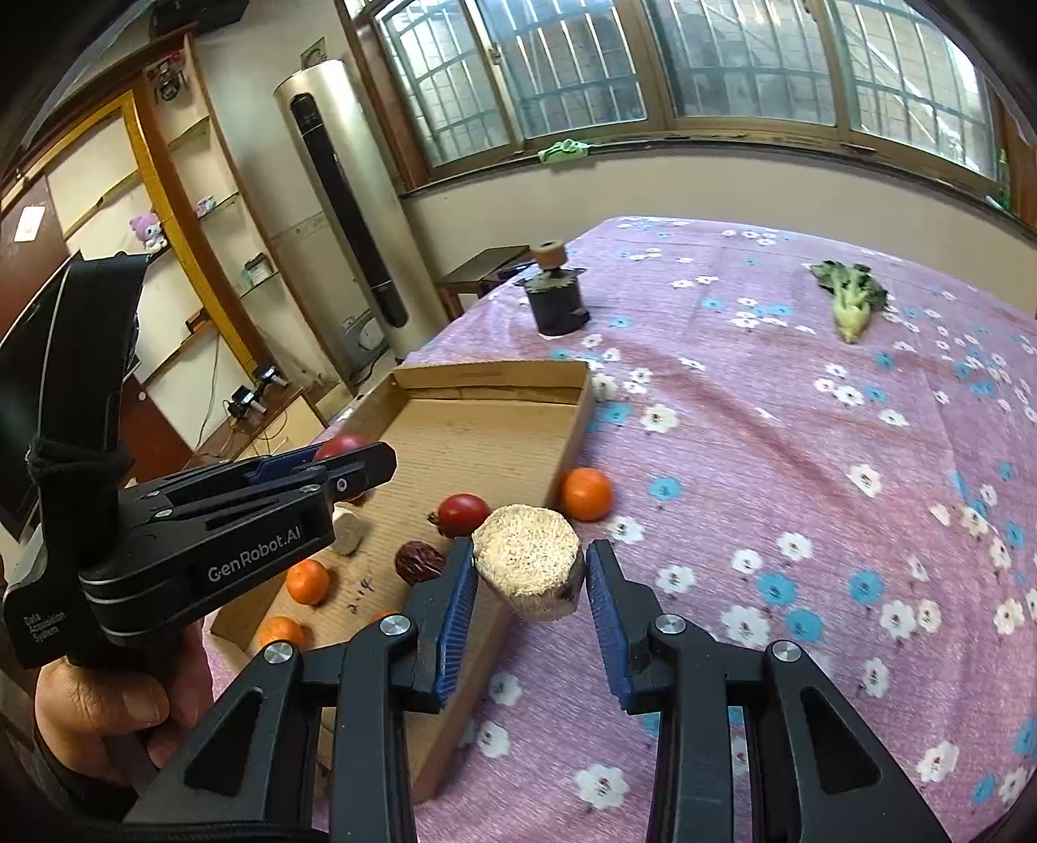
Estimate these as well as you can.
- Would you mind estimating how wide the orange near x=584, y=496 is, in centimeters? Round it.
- 3 centimeters
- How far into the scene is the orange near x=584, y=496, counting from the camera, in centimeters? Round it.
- 23 centimeters
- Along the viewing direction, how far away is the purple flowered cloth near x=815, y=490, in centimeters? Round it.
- 20 centimeters
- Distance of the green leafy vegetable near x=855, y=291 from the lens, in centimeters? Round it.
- 29 centimeters
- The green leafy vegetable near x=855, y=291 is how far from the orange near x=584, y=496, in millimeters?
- 376 millimeters
